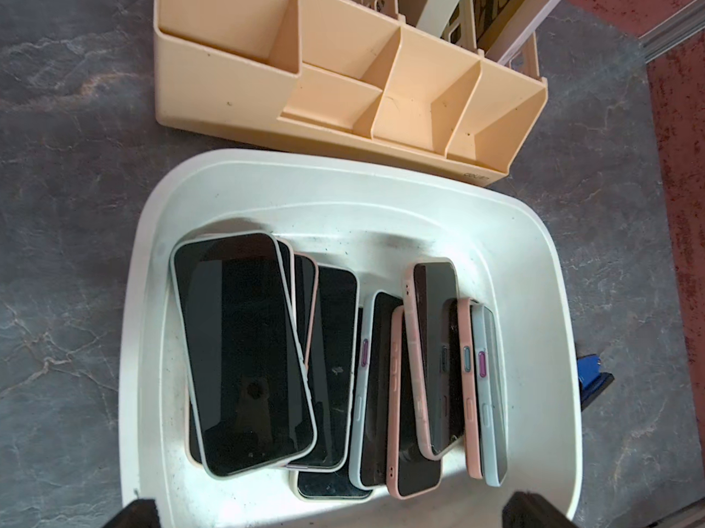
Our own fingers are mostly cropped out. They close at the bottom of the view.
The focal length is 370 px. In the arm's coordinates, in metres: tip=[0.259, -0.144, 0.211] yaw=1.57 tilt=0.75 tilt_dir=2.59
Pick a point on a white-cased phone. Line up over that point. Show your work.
White-cased phone: pixel (240, 355)
Going straight down, the gripper lands at: (227, 424)
Offset right in the picture ≈ 0.007 m
Offset up in the picture ≈ 0.042 m
Picture right, in the arm's axes = (cos(yaw), sin(yaw)) = (cos(1.57), sin(1.57)) = (0.001, 1.000)
Picture up, in the arm's axes = (-sin(yaw), cos(yaw)) = (-1.000, 0.001)
Move = offset right * picture right + offset up * picture up = 0.007 * (0.001, 1.000) + 0.042 * (-1.000, 0.001) = (-0.042, 0.007) m
Goal = tip + move = (0.259, -0.144) + (-0.042, 0.007) = (0.217, -0.137) m
Length of the move = sqrt((-0.042)^2 + 0.007^2) = 0.043 m
Lined up already (within 0.02 m)? 0.043 >= 0.02, so no
